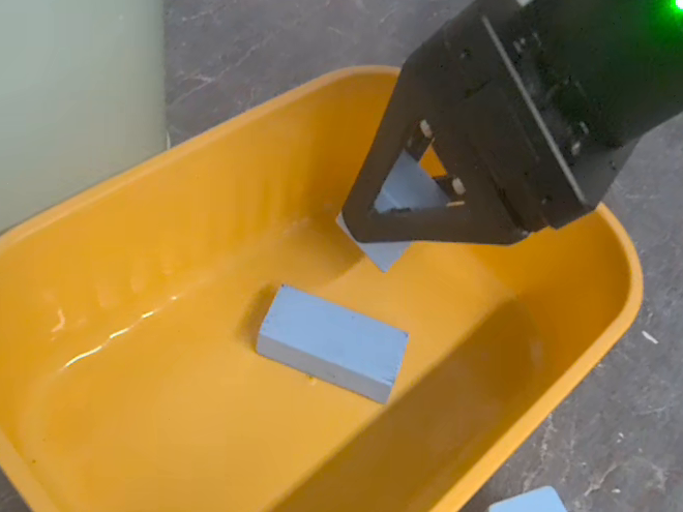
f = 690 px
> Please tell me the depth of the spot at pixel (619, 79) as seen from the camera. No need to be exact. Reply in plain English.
21 centimeters.
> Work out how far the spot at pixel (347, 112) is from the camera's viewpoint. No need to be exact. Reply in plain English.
Looks like 34 centimeters.
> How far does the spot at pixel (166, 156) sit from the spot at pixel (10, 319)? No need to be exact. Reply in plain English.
I'd say 8 centimeters.
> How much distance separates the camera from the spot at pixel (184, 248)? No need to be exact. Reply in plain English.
I'd say 30 centimeters.
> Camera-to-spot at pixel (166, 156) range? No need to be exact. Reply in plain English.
I'd estimate 27 centimeters.
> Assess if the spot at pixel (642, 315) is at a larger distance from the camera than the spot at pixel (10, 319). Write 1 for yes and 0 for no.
1
